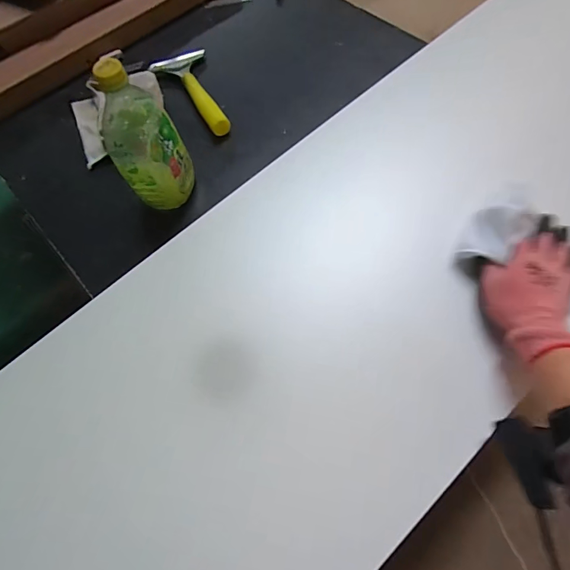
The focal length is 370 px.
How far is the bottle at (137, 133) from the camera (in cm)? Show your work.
Opposite edges: (95, 63), (183, 205)
Real size ≈ 20.6 cm
Size in the image = √((183 - 95)² + (205 - 63)²) = 167 px
Depth = focal length · real size / size in the image = 370 · 20.6 / 167 = 45.6 cm
